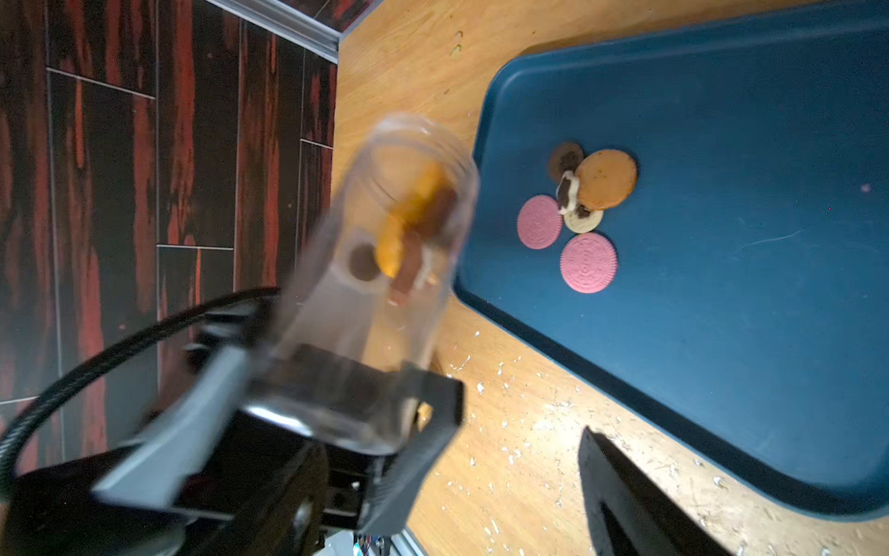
Input: For the fingertips to meet the brown cookie at (566, 157), what sideways, vertical and forward/back shift is required (cm)?
Output: right 9.0cm, up 5.6cm and forward 19.9cm
Input: Quick one: is the blue tray at (733, 334) leftward of the tool tip?
Output: no
Input: my fingertips and the orange cookie at (606, 170), less than 11cm apart?
Output: no
Input: By how much should the gripper move forward to bring its tips level with the blue tray at (733, 334) (cm)?
Output: 8.2cm
